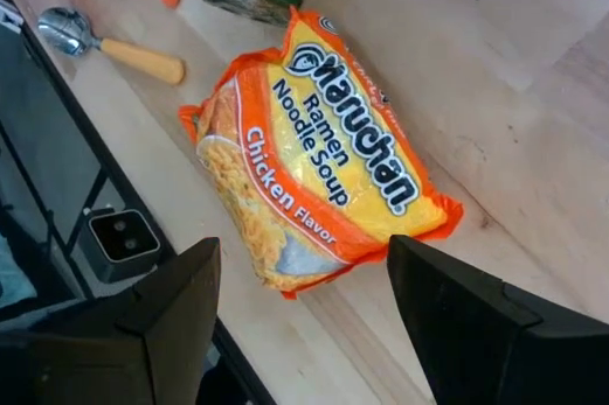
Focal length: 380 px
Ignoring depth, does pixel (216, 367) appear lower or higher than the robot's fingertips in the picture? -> lower
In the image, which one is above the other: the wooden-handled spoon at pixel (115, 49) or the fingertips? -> the wooden-handled spoon at pixel (115, 49)
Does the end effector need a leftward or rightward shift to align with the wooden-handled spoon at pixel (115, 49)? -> left
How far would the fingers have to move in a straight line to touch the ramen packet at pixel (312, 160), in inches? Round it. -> 3 in
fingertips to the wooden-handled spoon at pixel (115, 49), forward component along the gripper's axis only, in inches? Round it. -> 9 in
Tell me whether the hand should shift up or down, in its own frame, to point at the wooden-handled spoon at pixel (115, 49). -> up
